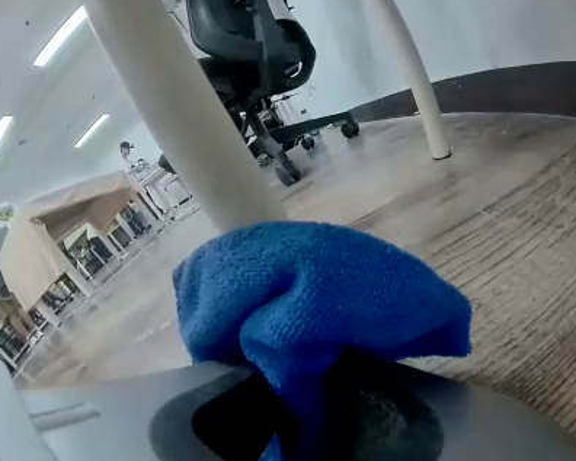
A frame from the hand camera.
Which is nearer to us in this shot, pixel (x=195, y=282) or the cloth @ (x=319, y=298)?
the cloth @ (x=319, y=298)
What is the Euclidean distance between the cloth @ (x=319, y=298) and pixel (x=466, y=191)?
approx. 0.208 m
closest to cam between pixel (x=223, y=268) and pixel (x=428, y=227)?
pixel (x=223, y=268)
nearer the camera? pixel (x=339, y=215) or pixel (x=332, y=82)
pixel (x=339, y=215)
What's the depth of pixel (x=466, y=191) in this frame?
approx. 0.179 m
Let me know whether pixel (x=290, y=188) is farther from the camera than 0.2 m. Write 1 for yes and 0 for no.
1
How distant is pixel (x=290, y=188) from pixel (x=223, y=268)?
approx. 0.494 m
